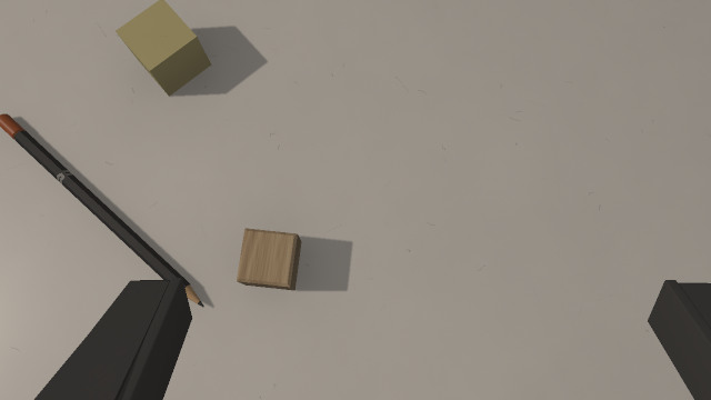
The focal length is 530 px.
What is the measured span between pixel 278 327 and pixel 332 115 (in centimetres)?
11.3

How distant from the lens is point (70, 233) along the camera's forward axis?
26.4 centimetres

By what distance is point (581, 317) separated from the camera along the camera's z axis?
258 mm

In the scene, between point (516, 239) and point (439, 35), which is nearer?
point (516, 239)

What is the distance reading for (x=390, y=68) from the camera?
0.946 ft

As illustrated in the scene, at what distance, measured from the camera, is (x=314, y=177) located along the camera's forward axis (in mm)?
273

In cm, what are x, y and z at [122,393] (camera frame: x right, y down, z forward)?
(-3.1, 2.6, 7.0)

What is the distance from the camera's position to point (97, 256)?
262 millimetres

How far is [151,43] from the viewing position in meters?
0.258

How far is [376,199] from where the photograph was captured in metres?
0.270

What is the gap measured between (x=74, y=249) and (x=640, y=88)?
12.14 inches

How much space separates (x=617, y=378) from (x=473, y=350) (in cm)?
6.9

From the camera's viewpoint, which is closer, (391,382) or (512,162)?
(391,382)

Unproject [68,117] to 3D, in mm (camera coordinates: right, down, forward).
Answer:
(-152, -44, 279)

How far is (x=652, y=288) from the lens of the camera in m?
0.261

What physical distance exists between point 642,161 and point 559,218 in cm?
5.6

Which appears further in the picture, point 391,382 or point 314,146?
point 314,146
